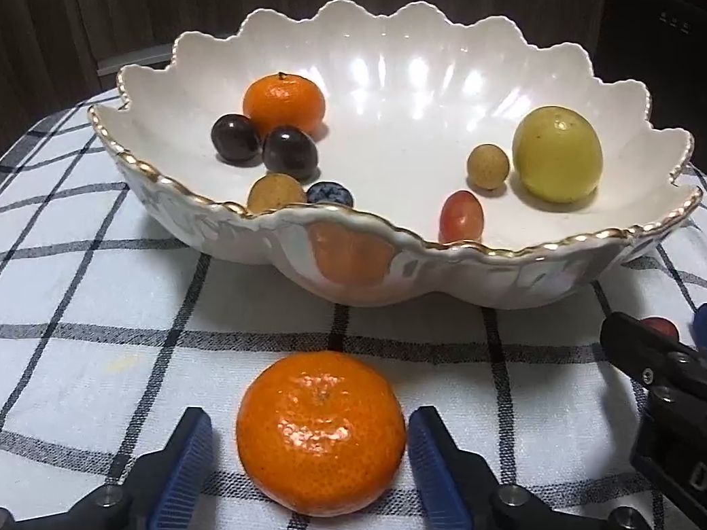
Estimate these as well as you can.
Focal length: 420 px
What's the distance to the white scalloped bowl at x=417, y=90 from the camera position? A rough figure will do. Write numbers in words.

Twenty-six centimetres.

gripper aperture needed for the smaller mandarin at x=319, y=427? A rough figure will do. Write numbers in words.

Four centimetres.

